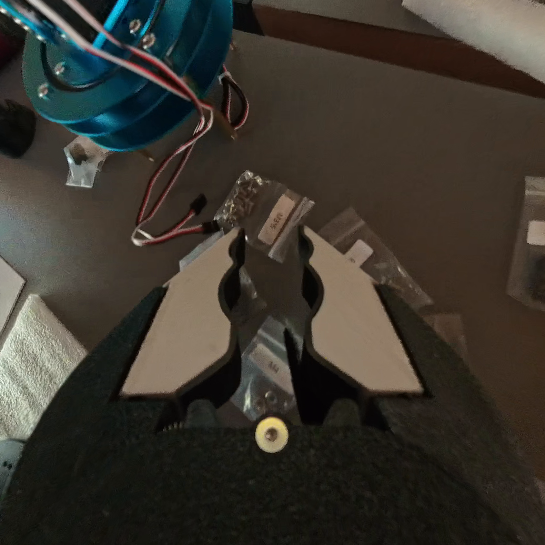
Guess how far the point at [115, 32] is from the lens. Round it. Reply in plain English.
Roughly 5 inches from the viewpoint.
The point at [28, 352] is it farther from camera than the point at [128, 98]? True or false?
True.
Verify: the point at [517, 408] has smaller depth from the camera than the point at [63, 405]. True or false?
False.
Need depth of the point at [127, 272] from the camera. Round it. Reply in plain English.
That's 8 inches.
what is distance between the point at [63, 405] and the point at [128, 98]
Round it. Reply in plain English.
I'd say 5 inches.
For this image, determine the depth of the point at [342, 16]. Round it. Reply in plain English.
Maybe 6 inches.
